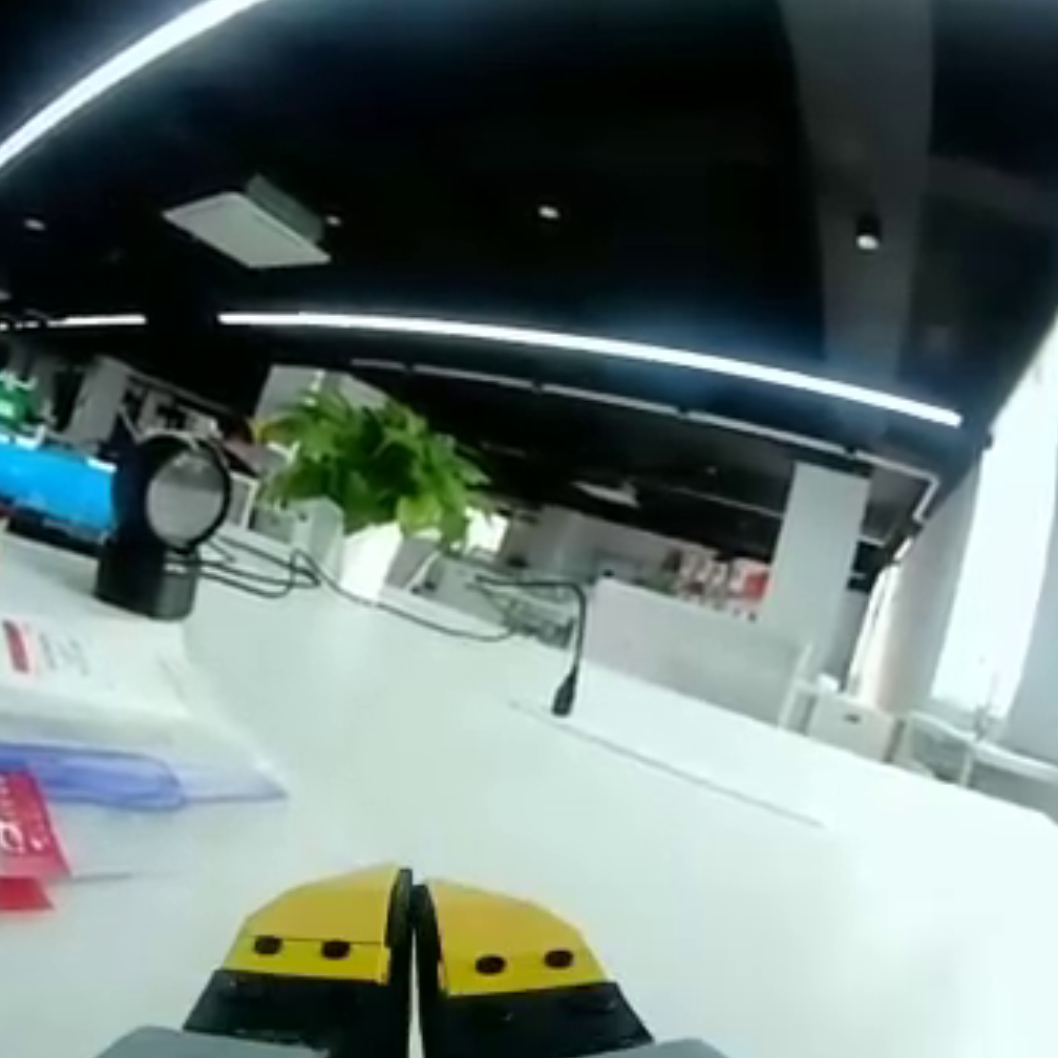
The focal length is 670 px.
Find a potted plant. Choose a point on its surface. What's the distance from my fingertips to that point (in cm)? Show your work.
Where the fingertips would meet: at (493, 824), depth ~ 12.8 cm
Potted plant: at (373, 467), depth ~ 98.5 cm
Forward = object depth - fingertip depth = 98.5 - 12.8 = 85.7 cm
Right of the fingertips ~ -10.7 cm
Down from the fingertips ~ -18.1 cm
Total distance = sqrt(forward**2 + right**2 + down**2) = sqrt(85.7**2 + (-10.7)**2 + (-18.1)**2) = 88.2 cm
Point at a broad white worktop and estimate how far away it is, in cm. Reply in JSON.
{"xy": [902, 939], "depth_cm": 21.8}
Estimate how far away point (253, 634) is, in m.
0.524
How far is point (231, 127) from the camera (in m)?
2.923
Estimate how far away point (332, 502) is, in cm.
101.0
